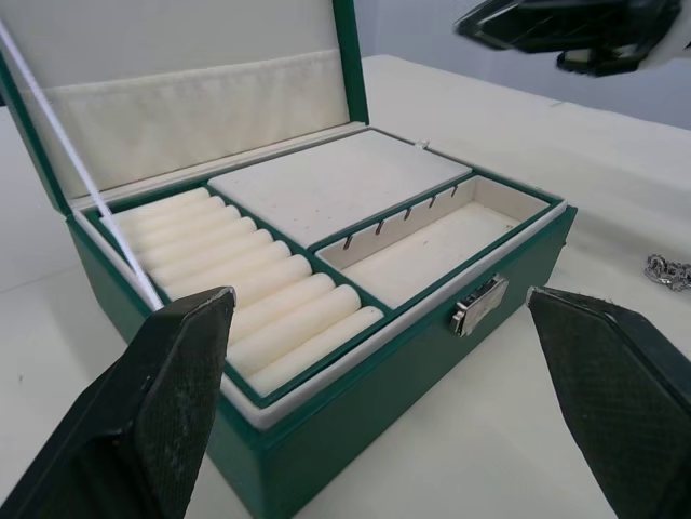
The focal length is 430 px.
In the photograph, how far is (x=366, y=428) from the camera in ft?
0.53

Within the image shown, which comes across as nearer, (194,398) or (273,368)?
(194,398)

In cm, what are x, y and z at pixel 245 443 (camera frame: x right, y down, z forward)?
(-2.8, 5.2, 11.9)

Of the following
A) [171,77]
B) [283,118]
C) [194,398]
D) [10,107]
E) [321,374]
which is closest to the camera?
[194,398]

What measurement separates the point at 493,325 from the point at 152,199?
0.20m

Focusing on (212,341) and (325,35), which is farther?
(325,35)

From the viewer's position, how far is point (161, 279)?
0.18m

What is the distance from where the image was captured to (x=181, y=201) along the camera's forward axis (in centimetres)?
22.6

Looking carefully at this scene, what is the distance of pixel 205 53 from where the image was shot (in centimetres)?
25.6

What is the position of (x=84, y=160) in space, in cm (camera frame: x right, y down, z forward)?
(-13.9, -5.2, 22.3)

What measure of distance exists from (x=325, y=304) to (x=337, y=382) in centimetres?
3.8

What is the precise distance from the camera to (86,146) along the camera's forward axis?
0.22m

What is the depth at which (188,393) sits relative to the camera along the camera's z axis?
7.3 cm

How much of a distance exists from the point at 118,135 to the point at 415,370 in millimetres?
200

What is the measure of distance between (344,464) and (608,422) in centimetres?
11.6

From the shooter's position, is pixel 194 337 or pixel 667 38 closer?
pixel 194 337

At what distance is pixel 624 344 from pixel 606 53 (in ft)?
0.67

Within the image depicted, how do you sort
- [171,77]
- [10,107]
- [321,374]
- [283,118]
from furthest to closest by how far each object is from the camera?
[283,118], [171,77], [10,107], [321,374]

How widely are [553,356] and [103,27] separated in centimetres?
25.6

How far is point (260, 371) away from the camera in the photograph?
0.467ft

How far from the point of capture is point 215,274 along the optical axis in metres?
0.18

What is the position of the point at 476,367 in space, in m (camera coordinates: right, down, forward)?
(0.068, 0.056, 0.219)

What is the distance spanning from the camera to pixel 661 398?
0.198 feet
